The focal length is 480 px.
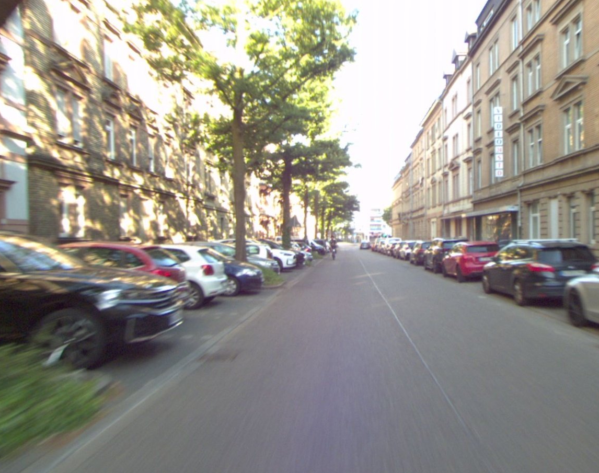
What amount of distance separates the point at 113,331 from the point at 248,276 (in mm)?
8294

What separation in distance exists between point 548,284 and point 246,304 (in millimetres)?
7267

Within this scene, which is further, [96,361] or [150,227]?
[150,227]

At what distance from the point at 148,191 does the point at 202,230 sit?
8.78m

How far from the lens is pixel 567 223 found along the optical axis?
19.3 metres

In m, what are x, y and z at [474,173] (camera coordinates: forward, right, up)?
(33.98, 13.04, 4.66)

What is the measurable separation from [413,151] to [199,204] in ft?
137

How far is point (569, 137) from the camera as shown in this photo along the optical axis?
19.6 m

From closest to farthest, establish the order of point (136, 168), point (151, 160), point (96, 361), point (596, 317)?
point (96, 361), point (596, 317), point (136, 168), point (151, 160)

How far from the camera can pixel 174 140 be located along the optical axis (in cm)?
3016

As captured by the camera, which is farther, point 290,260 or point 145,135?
point 145,135

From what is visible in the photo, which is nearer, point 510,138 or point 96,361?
point 96,361

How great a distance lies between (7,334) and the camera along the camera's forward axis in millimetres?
5601

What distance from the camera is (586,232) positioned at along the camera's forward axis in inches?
697

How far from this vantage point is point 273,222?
66388 millimetres

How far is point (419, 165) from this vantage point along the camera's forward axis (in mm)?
61961

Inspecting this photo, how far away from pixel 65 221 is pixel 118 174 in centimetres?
465

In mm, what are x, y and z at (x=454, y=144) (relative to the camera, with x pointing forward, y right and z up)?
(40461, 13681, 8005)

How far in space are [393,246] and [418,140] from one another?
75.2 ft

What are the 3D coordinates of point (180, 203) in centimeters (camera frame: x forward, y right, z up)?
(3049, -717, 207)

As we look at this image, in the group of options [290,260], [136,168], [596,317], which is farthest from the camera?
[136,168]

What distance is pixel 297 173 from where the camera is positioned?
31868mm

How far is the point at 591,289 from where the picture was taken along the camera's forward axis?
7.22 meters
